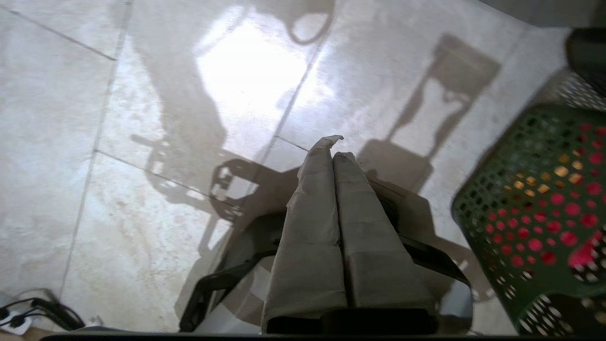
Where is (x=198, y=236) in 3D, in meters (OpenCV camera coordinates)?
(-0.270, 0.161, 0.795)

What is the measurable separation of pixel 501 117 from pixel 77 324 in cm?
125.0

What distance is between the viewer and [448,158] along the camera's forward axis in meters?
0.721

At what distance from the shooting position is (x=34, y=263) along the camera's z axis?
2.565ft

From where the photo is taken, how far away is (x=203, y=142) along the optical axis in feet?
2.216

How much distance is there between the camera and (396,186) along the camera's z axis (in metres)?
0.748

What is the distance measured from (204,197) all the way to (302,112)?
31.6 cm

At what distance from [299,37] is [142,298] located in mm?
808

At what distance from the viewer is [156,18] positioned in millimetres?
569

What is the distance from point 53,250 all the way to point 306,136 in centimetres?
70.3

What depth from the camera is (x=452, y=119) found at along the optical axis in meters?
0.684

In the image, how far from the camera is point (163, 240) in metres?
0.795

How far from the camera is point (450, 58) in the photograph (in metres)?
0.631

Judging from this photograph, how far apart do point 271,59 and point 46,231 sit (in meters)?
0.686

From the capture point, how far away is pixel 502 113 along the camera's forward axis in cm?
69.1

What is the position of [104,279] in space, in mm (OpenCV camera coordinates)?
(-537, 285, 826)

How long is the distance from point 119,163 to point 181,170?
0.132 m

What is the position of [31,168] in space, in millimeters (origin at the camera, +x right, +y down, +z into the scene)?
(-599, -12, 673)
